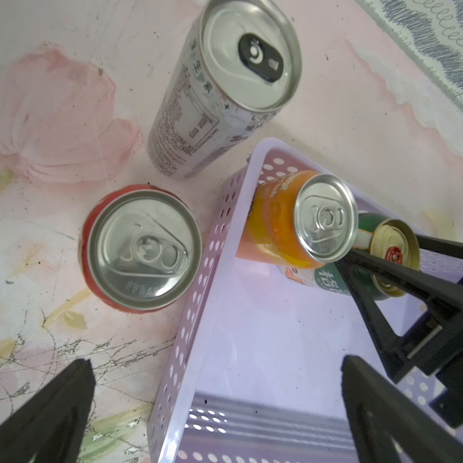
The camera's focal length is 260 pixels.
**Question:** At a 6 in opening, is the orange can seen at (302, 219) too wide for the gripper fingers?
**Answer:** Nope

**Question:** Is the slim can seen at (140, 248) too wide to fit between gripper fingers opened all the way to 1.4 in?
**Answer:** Yep

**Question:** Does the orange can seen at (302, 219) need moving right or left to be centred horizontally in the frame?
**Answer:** Left

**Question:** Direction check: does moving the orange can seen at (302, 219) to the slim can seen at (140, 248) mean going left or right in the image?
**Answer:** Left

